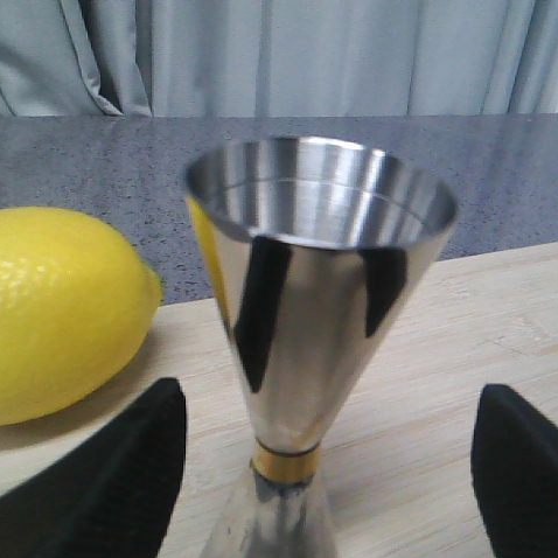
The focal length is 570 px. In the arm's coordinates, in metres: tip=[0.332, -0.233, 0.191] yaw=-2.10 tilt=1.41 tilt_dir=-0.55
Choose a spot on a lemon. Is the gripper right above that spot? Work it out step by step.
Lemon: pixel (61, 298)
Where the gripper would land: (329, 441)
Offset right in the picture ≈ -0.077 m
Offset up in the picture ≈ 0.056 m
Picture right, in the arm's axes = (cos(yaw), sin(yaw)) = (cos(-2.10), sin(-2.10)) = (-0.505, -0.863)
Picture up, in the arm's axes = (-sin(yaw), cos(yaw)) = (0.863, -0.505)
Move = offset right × picture right + offset up × picture up = -0.077 × (-0.505, -0.863) + 0.056 × (0.863, -0.505) = (0.087, 0.038) m
Goal = tip + move = (0.332, -0.233) + (0.087, 0.038) = (0.419, -0.195) m
Length of the move = √(0.087² + 0.038²) = 0.095 m
Lined up (within 0.02 m)? 0.095 ≥ 0.02, so no
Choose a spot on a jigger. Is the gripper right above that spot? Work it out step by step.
Jigger: pixel (320, 230)
Where the gripper would land: (329, 441)
Offset right in the picture ≈ -0.009 m
Offset up in the picture ≈ 0.015 m
Picture right, in the arm's axes = (cos(yaw), sin(yaw)) = (cos(-2.10), sin(-2.10)) = (-0.505, -0.863)
Picture up, in the arm's axes = (-sin(yaw), cos(yaw)) = (0.863, -0.505)
Move = offset right × picture right + offset up × picture up = -0.009 × (-0.505, -0.863) + 0.015 × (0.863, -0.505) = (0.017, 0.000) m
Goal = tip + move = (0.332, -0.233) + (0.017, 0.000) = (0.349, -0.233) m
Length of the move = √(0.017² + 0.000²) = 0.017 m
Lined up (within 0.02 m)? 0.017 < 0.02, so yes
